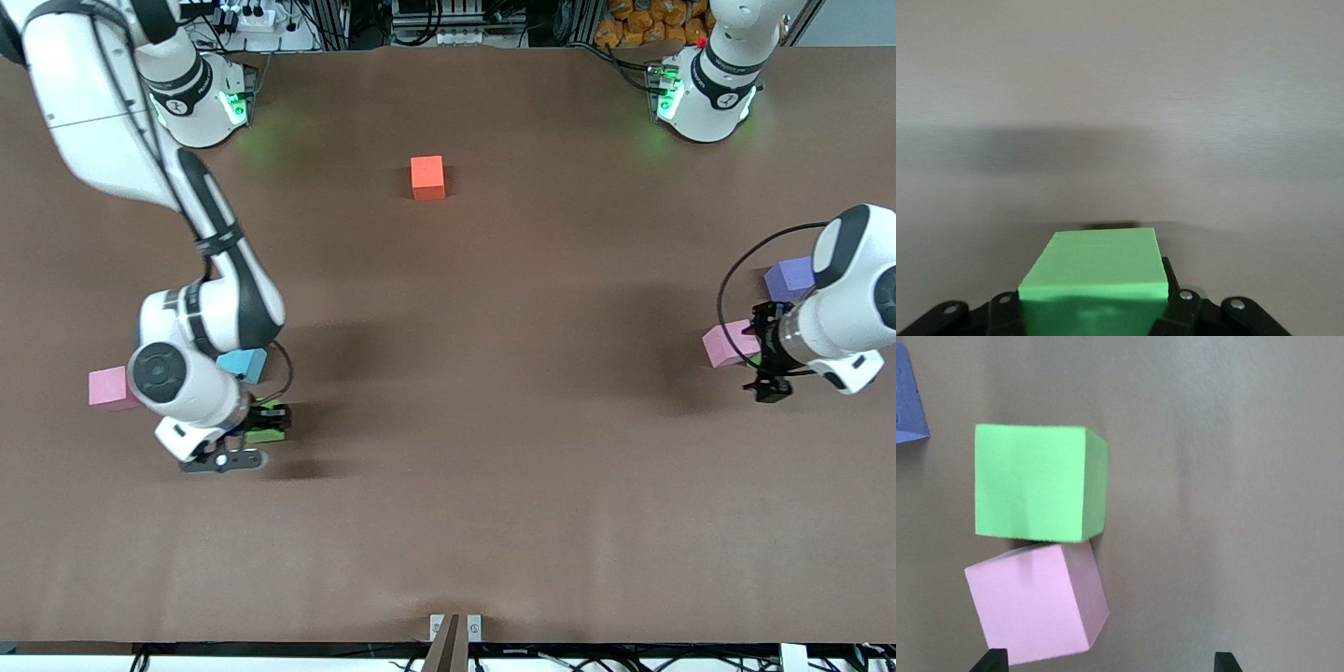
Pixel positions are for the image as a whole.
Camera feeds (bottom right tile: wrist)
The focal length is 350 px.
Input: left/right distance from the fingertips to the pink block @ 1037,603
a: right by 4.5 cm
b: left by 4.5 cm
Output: b
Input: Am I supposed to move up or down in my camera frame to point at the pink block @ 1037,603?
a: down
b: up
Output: b
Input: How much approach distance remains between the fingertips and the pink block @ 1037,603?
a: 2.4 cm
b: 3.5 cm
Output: b
